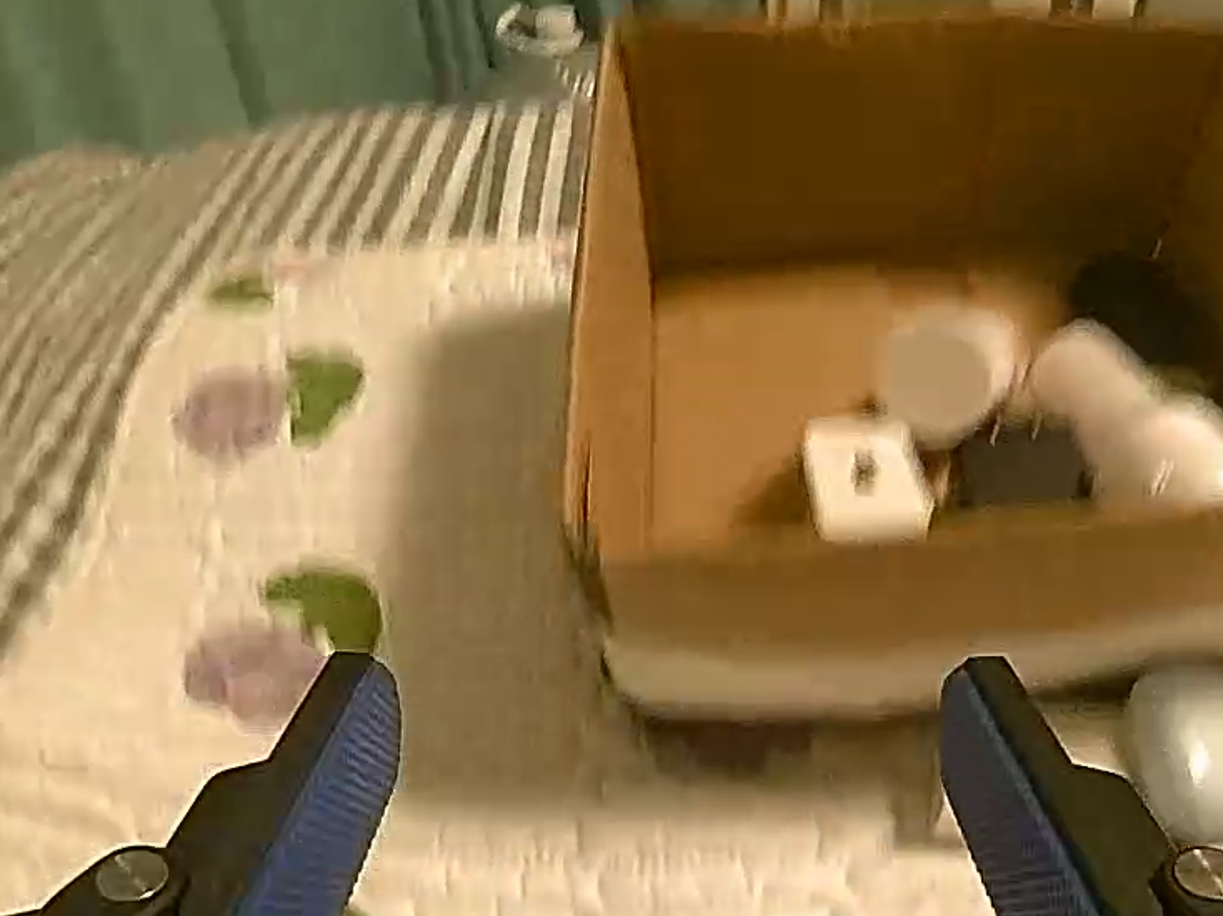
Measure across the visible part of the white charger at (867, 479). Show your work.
Actual size ≈ 3.2 cm
Edge pixels: (805, 479), (927, 479)
Size in pixels = 927 - 805 = 122 px
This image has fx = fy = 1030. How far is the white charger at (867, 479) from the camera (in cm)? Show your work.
Depth = focal length × actual size / size in pixels = 1030 × 3.2 / 122 = 27.0 cm
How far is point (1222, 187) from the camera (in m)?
0.315
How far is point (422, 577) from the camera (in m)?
0.313
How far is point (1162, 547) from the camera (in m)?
0.200
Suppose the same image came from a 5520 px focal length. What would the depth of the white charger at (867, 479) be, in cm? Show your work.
Depth = focal length × actual size / size in pixels = 5520 × 3.2 / 122 = 144.8 cm
